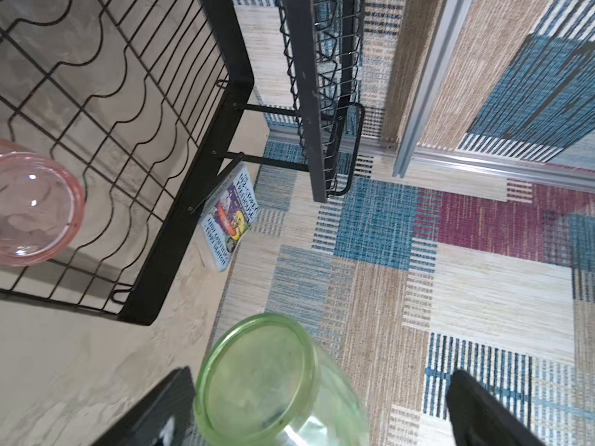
* **depth of the spot at pixel column 538, row 81:** 0.47 m
* **deeper of the spot at pixel column 78, row 287 and the spot at pixel column 567, row 435:** the spot at pixel column 567, row 435
* **farther one between the spot at pixel column 257, row 68 and the spot at pixel column 135, row 301:** the spot at pixel column 257, row 68
* **depth at the spot at pixel column 212, row 176:** 0.47 m
